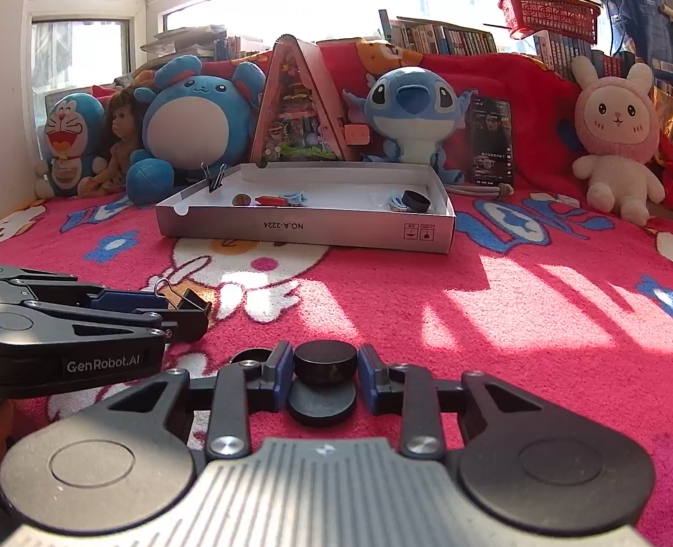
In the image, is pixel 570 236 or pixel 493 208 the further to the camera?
pixel 493 208

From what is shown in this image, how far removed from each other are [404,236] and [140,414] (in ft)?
0.838

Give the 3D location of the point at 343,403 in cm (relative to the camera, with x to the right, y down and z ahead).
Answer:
(0.3, 5.9, 14.4)

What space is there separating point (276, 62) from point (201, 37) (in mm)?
291

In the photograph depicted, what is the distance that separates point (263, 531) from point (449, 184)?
1.599ft

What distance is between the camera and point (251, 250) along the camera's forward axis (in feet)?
0.981

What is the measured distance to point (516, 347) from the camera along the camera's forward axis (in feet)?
0.593

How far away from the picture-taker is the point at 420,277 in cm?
25.7

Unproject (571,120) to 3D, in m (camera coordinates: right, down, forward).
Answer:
(0.432, -0.276, 0.456)

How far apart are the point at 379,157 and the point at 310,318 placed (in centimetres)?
35.1

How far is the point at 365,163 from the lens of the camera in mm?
477

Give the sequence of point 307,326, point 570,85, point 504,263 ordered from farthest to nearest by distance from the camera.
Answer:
1. point 570,85
2. point 504,263
3. point 307,326

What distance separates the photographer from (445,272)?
0.858ft

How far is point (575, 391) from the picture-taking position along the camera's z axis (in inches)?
5.60

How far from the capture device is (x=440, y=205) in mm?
354

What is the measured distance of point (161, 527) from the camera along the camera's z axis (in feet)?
0.108

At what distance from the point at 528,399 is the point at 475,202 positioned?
0.386 metres

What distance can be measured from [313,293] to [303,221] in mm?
83

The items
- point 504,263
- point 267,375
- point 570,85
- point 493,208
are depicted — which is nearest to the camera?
point 267,375

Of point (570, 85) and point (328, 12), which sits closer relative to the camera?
point (570, 85)

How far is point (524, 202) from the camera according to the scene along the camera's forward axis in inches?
16.44

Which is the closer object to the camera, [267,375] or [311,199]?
[267,375]

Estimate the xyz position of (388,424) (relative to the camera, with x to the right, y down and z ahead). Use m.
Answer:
(0.024, 0.070, 0.143)
